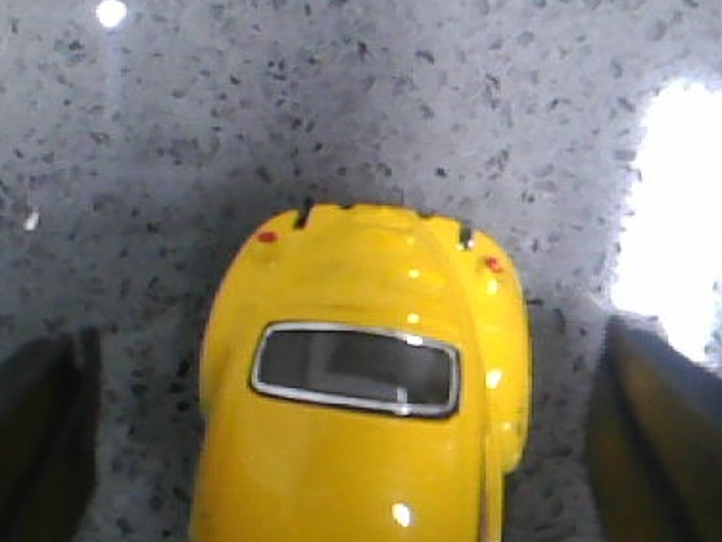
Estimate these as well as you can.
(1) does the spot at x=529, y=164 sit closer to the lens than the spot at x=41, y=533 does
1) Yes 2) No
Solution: 2
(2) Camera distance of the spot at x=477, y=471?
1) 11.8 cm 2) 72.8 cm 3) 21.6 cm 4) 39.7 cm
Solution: 1
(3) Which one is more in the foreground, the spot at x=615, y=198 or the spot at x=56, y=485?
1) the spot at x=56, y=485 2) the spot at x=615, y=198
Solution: 1
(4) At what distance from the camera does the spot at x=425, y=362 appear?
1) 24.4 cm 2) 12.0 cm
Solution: 2
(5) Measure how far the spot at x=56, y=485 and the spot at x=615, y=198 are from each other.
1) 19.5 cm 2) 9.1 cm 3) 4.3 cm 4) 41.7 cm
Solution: 2
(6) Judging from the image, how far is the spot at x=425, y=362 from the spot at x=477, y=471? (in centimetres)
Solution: 1.4 cm
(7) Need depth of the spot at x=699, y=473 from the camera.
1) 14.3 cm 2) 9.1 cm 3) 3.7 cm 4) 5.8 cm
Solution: 2
